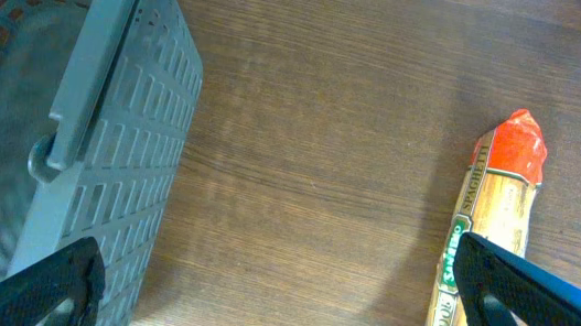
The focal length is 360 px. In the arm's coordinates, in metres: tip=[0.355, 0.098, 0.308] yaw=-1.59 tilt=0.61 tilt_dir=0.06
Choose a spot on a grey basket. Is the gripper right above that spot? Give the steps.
Grey basket: at (57, 33)
Spot straight below the gripper: (295, 200)
Offset right in the picture ≈ -0.284 m
Offset up in the picture ≈ 0.193 m
Picture right, in the arm's axes = (cos(yaw), sin(yaw)) = (cos(-1.59), sin(-1.59)) = (-0.019, -1.000)
Picture up, in the arm's axes = (-sin(yaw), cos(yaw)) = (1.000, -0.019)
Move = offset right · picture right + offset up · picture up = -0.284 · (-0.019, -1.000) + 0.193 · (1.000, -0.019) = (0.198, 0.280) m
Goal = tip + move = (0.355, 0.098) + (0.198, 0.280) = (0.553, 0.378) m
Length of the move = √(0.198² + 0.280²) = 0.343 m
Lined up (within 0.02 m)? 0.343 ≥ 0.02, so no
